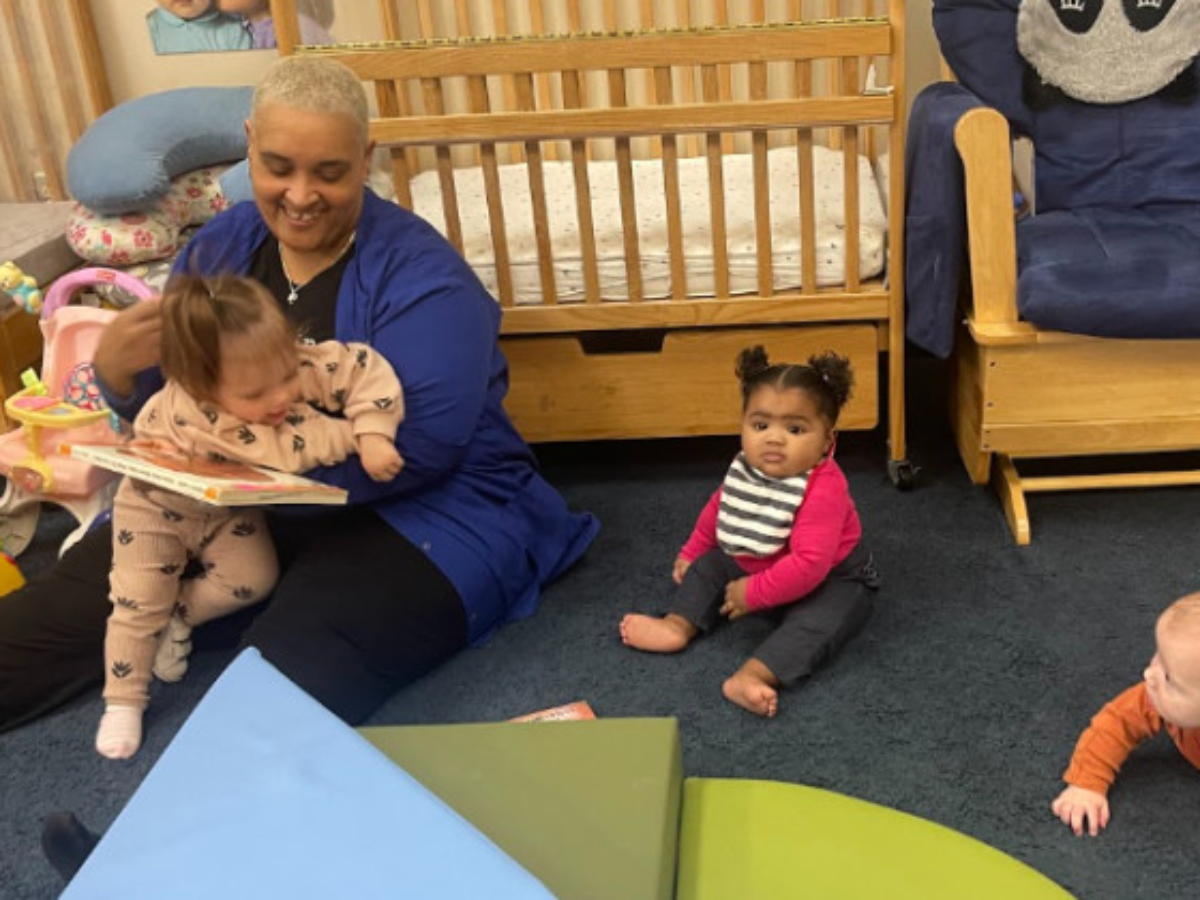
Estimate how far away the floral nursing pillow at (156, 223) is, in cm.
258.0
